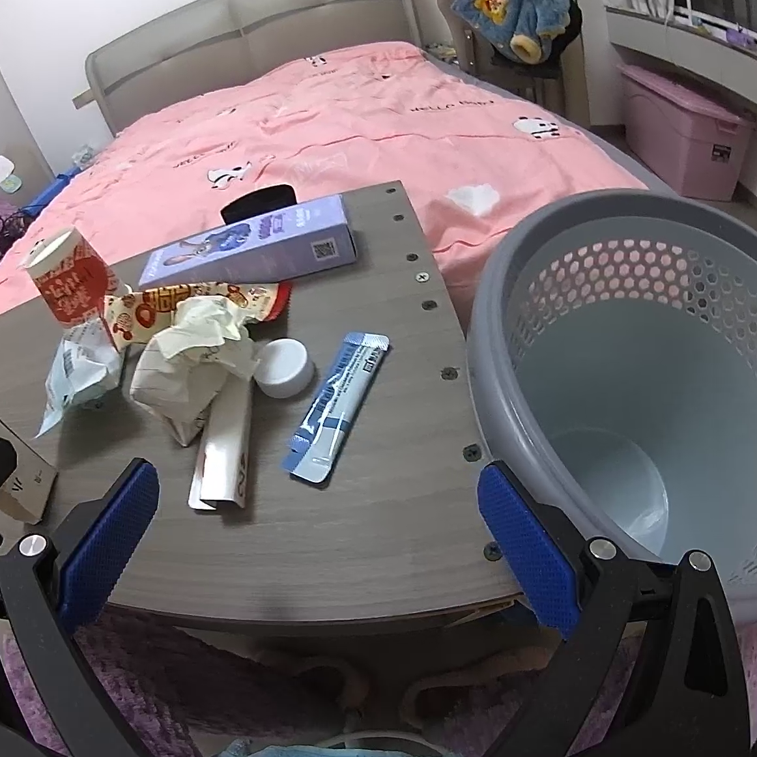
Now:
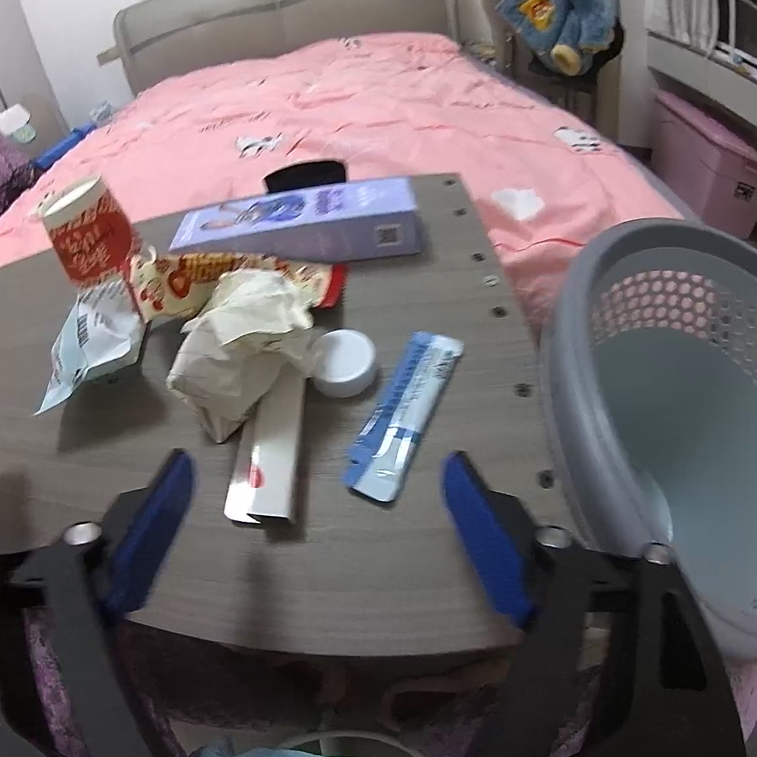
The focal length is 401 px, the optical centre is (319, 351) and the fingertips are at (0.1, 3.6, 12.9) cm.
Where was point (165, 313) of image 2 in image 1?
[136, 342]
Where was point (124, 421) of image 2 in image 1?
[110, 437]
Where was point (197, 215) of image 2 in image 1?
[161, 253]
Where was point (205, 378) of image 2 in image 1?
[157, 389]
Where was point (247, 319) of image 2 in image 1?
[188, 337]
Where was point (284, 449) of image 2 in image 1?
[231, 445]
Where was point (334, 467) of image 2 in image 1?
[277, 457]
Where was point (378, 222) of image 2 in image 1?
[313, 239]
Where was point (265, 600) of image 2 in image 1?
[224, 576]
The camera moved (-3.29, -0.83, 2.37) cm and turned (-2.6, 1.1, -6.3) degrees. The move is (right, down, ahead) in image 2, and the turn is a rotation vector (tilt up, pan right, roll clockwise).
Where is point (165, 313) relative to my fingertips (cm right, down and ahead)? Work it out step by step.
In image 1: (136, 342)
Lens distortion: too large to triangulate
Depth ~ 19.3 cm
Right of the camera ~ -7.8 cm
Down from the camera ~ -1.9 cm
Offset = (right, down, depth) - fingertips = (-7.8, -1.9, 19.3) - (0.1, 3.6, 12.9) = (-7.9, -5.5, 6.4) cm
If I closed now, would that point be between the fingertips? no
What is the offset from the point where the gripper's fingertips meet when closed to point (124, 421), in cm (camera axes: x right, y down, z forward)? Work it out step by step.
In image 1: (110, 437)
Lens distortion: too large to triangulate
Depth ~ 19.0 cm
Right of the camera ~ -10.2 cm
Down from the camera ~ 3.7 cm
Offset = (right, down, depth) - fingertips = (-10.2, 3.7, 19.0) - (0.1, 3.6, 12.9) = (-10.3, 0.1, 6.1) cm
If I closed now, would that point be between the fingertips? no
